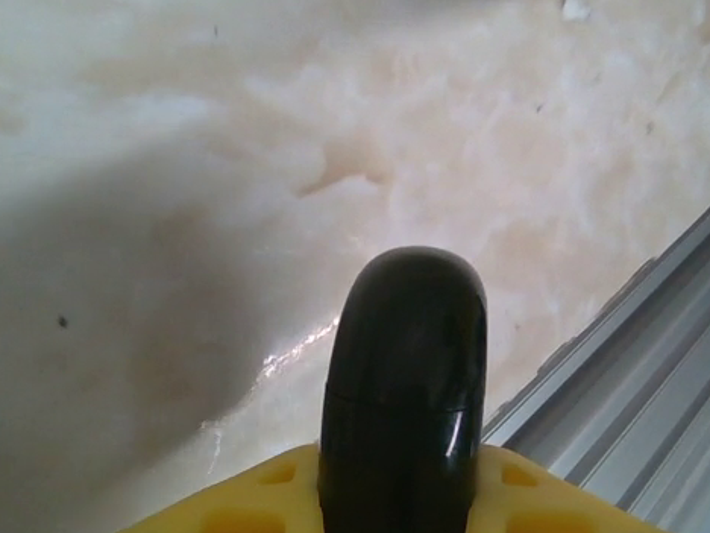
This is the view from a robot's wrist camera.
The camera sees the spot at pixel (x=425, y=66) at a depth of 6.2 inches.
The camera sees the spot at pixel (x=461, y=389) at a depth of 2.8 inches.
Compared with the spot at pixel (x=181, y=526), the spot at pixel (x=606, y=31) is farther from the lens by 5.4 inches.
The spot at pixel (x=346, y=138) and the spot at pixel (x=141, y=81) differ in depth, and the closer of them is the spot at pixel (x=141, y=81).
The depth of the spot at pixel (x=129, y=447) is 4.6 inches.
